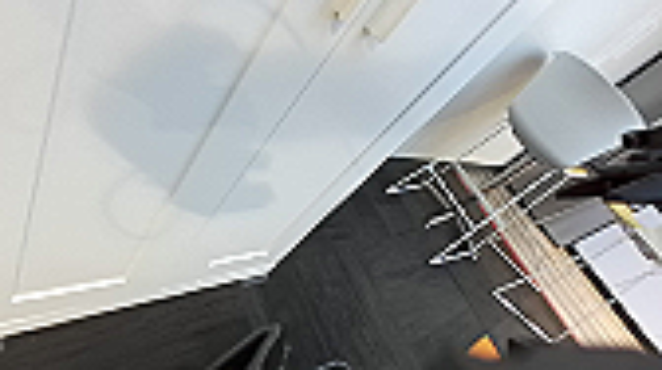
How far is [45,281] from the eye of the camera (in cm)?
66.4

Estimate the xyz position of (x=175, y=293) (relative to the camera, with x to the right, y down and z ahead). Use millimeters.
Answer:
(-436, 285, 1020)

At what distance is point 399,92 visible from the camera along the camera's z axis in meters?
0.68

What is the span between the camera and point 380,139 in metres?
0.82

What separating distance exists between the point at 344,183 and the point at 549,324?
2.20 metres

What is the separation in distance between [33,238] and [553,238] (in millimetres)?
3896

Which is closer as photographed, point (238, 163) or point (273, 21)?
point (273, 21)

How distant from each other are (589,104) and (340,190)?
1239 millimetres

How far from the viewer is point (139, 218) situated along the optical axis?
25.28 inches

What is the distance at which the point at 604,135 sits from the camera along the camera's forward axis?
1435 millimetres

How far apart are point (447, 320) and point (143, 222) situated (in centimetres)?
153.4

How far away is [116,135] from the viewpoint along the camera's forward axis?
0.47 m

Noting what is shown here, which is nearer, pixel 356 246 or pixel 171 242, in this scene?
pixel 171 242

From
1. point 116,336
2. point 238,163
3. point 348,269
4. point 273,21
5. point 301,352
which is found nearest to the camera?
point 273,21

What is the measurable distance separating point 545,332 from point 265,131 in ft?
7.96

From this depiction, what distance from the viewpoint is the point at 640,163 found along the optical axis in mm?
427

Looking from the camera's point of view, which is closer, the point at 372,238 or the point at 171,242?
the point at 171,242

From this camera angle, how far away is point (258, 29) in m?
0.43

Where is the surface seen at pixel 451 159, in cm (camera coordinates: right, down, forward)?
(102.9, -29.2, 291.3)

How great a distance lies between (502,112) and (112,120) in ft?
8.59

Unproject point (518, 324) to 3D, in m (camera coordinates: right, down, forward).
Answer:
(1.154, 0.784, 2.117)

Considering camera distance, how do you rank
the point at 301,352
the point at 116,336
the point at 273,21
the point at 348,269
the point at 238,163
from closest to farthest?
1. the point at 273,21
2. the point at 238,163
3. the point at 116,336
4. the point at 301,352
5. the point at 348,269

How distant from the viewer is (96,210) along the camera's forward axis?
22.47 inches
